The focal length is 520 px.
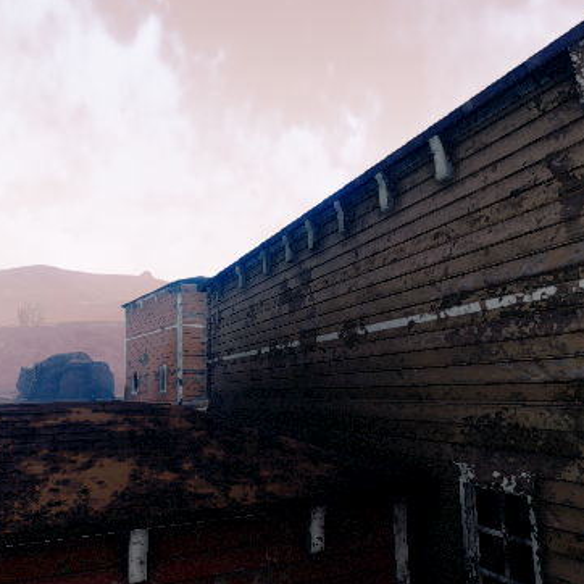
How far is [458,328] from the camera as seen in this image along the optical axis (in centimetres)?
584

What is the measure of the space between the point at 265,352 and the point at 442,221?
18.1 feet

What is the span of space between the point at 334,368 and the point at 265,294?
3208 millimetres

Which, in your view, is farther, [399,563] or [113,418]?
[113,418]

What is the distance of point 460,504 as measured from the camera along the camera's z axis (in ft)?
18.5

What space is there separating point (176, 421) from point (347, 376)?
277cm

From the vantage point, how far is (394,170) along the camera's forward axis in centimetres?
706

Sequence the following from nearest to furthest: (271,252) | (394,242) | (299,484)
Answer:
(299,484), (394,242), (271,252)

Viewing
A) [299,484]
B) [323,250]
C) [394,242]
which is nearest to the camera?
[299,484]

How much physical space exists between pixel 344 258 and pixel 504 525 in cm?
431

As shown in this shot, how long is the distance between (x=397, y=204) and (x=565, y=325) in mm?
2920

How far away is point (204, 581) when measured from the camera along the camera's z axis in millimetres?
4649

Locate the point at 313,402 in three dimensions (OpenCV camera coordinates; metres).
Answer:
(0.36, 1.89, 8.70)

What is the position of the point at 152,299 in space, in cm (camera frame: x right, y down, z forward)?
(-762, 45, 2780)

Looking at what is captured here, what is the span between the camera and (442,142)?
6.12m

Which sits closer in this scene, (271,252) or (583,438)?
(583,438)

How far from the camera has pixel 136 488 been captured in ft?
15.4

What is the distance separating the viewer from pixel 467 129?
590cm

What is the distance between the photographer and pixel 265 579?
4893mm

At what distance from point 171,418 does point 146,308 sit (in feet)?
75.9

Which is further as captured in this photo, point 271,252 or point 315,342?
point 271,252

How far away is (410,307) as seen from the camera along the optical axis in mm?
6623

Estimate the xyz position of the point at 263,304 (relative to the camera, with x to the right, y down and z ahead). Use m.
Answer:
(-0.61, 0.28, 10.94)
